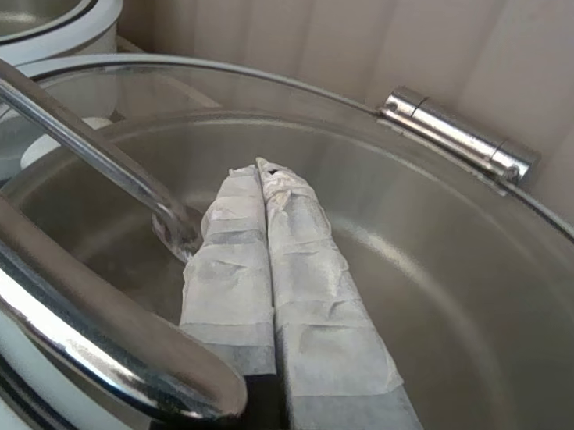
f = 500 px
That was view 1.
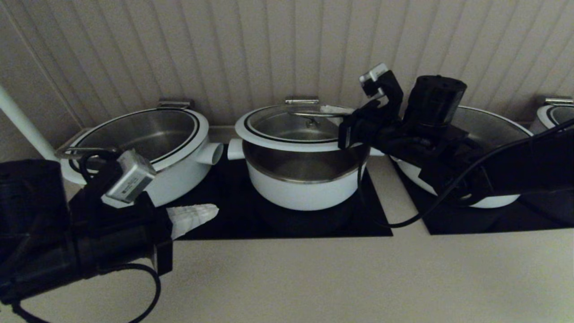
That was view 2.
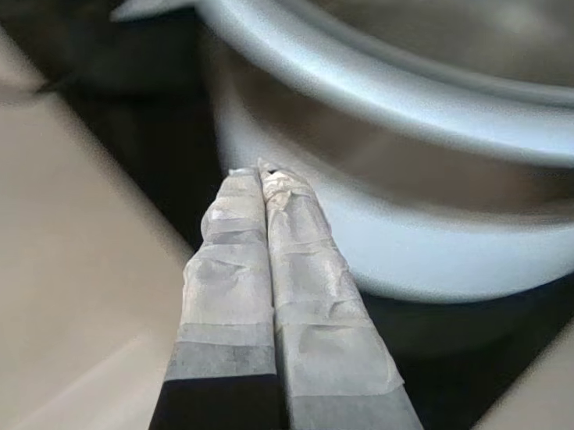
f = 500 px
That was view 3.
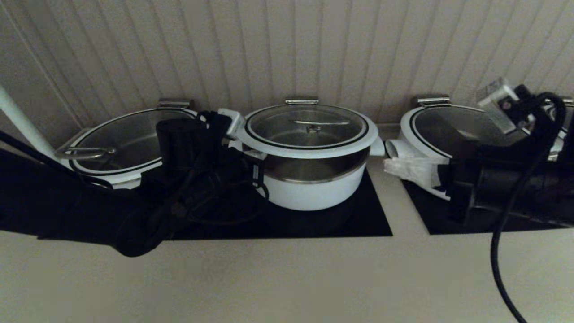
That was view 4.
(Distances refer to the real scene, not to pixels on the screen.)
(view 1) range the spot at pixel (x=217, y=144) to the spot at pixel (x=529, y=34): 21.7 cm
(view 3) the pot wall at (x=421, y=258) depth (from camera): 31.1 cm
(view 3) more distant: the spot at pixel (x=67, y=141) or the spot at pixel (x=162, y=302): the spot at pixel (x=67, y=141)
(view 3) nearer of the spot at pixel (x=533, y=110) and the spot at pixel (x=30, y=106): the spot at pixel (x=533, y=110)
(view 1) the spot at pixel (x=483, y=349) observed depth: 28.2 cm
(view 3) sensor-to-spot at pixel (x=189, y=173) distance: 40.1 cm
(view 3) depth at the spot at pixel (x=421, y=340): 34.6 cm
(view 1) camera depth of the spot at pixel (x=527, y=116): 36.9 cm
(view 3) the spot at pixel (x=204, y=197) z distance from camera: 38.8 cm
